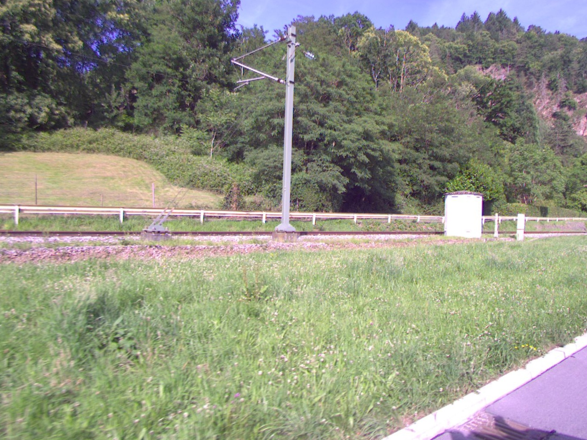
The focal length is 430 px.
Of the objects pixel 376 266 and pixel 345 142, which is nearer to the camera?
pixel 376 266

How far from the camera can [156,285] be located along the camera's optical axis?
6152mm

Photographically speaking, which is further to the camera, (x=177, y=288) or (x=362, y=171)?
(x=362, y=171)

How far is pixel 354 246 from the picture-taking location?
13.9 meters

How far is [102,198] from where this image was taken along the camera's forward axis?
27.1m

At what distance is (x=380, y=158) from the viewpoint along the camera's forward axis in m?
32.3

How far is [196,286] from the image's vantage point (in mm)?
6321

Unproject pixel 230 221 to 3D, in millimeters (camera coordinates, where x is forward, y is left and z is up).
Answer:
(23287, 3413, -58)

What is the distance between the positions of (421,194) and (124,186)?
3011 cm

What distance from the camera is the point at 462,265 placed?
10.4 meters

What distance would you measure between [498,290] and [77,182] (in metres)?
28.9

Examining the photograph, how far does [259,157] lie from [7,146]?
22.7 m

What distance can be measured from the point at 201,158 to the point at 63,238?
27413 mm

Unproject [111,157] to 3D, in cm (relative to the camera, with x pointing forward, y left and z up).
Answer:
(3955, 1680, 556)

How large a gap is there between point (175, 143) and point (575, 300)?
40.6 meters

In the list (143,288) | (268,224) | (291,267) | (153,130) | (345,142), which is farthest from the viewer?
(153,130)

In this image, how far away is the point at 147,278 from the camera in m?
6.80

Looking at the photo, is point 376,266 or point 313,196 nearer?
point 376,266

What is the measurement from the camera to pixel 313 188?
32.2 meters

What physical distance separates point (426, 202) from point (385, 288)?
42.7 meters

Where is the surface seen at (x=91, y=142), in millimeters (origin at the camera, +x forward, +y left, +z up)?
(41243, 19403, 7166)

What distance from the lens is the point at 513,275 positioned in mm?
9511

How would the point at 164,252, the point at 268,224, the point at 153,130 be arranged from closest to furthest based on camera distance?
the point at 164,252, the point at 268,224, the point at 153,130
